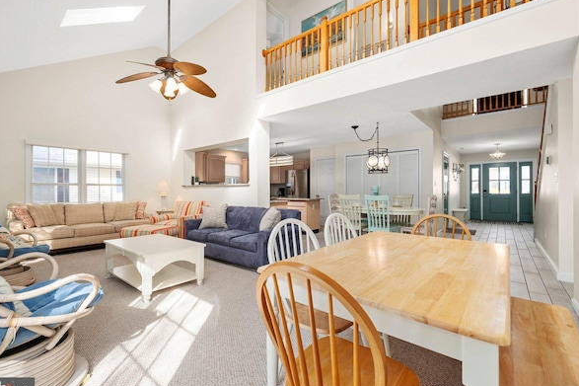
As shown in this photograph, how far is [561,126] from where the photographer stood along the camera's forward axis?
11.4ft

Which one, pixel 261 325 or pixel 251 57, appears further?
pixel 251 57

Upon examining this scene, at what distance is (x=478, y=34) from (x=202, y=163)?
580cm

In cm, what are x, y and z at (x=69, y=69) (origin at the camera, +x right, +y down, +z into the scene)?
(-425, -238, 504)

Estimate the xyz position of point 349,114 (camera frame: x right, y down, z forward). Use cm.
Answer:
(99, -131, 447)

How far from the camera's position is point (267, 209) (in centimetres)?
422

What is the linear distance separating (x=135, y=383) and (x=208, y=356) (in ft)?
1.39

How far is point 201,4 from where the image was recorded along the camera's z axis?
191 inches

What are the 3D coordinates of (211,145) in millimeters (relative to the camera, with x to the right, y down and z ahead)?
(-1681, -1020, 5722)

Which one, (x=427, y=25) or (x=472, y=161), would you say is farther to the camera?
(x=472, y=161)

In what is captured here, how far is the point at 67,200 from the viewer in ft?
17.2

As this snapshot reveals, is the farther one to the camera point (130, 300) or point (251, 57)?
point (251, 57)

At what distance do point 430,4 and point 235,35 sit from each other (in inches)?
181

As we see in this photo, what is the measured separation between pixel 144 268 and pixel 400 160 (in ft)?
19.1

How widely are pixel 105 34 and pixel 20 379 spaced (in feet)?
16.9

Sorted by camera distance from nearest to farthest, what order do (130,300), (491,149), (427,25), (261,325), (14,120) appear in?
(261,325) < (130,300) < (427,25) < (14,120) < (491,149)

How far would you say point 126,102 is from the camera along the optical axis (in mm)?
5875

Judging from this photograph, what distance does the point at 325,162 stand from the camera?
804cm

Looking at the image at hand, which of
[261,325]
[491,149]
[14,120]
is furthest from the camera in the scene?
[491,149]

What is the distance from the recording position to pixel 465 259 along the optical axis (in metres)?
1.43

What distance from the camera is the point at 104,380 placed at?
1.56 metres

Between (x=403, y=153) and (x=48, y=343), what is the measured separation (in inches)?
262

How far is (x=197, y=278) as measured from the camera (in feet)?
10.0
